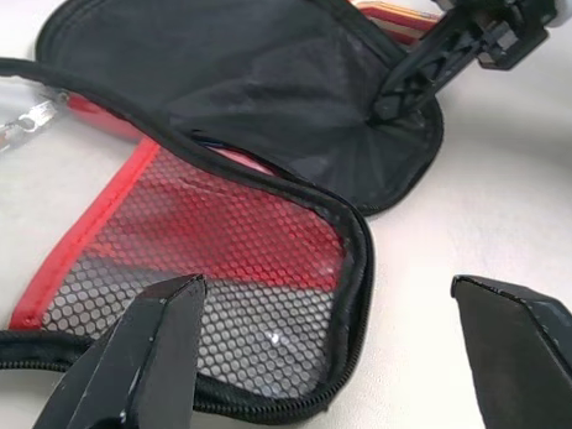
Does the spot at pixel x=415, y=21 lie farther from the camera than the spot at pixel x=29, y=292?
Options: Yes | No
Yes

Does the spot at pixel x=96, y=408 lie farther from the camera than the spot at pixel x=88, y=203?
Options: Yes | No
No

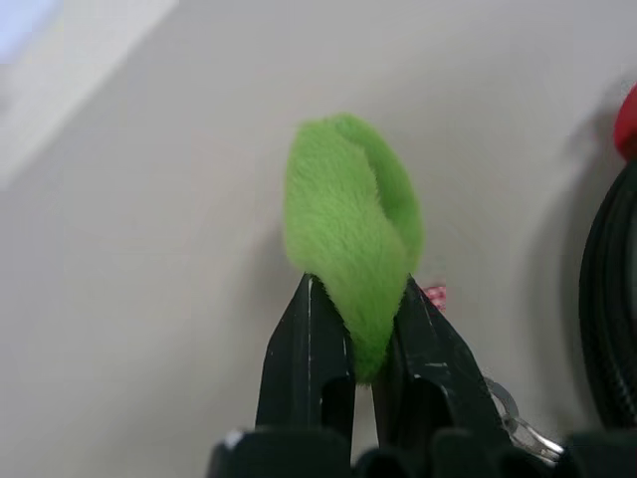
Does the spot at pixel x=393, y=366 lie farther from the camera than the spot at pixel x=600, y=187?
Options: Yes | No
No

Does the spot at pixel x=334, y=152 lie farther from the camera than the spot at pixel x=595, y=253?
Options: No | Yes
No

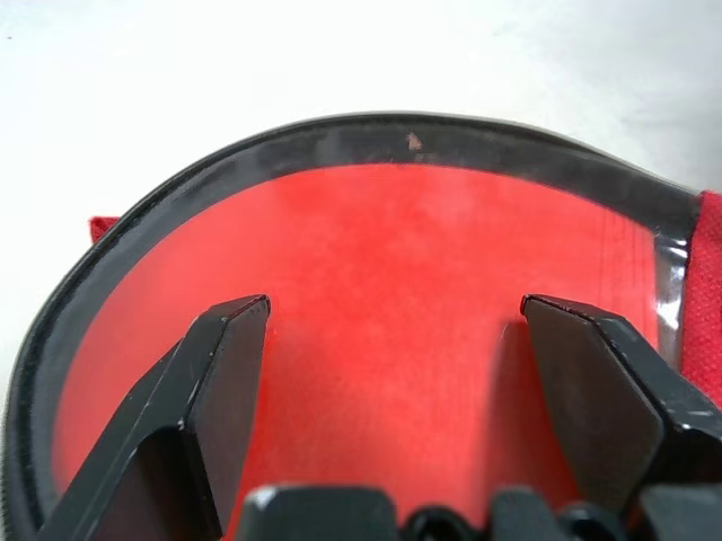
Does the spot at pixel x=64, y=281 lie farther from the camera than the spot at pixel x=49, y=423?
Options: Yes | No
Yes

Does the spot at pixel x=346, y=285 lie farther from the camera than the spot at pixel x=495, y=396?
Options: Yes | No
Yes

